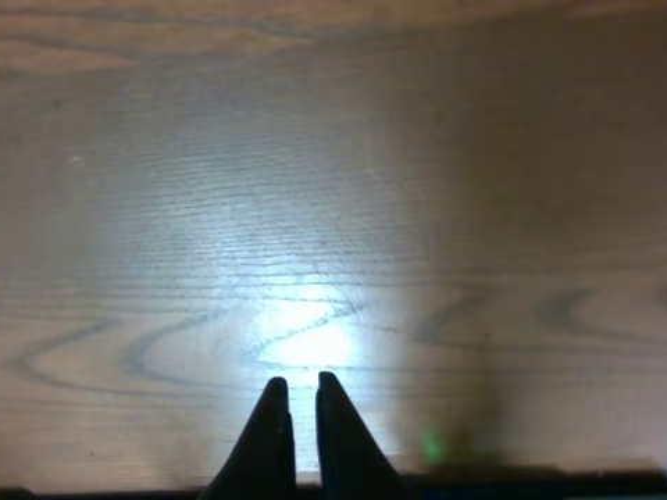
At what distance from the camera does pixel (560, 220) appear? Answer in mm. around 317 mm
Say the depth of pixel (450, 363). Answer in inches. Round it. around 14 in
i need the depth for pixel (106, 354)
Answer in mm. around 347 mm
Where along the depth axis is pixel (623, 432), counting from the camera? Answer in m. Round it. around 0.41 m
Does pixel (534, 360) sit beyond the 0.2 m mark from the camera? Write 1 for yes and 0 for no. 1
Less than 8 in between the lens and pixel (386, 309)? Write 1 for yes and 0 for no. 0
